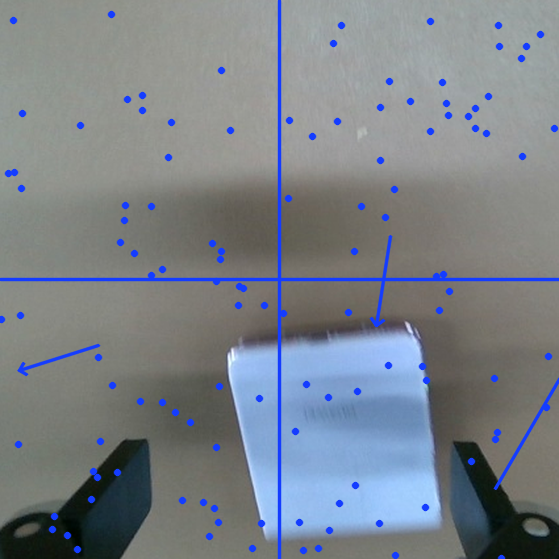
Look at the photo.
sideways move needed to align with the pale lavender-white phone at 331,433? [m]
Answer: right: 0.010 m
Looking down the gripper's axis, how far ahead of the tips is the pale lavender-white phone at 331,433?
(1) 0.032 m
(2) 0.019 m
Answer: (1) 0.032 m
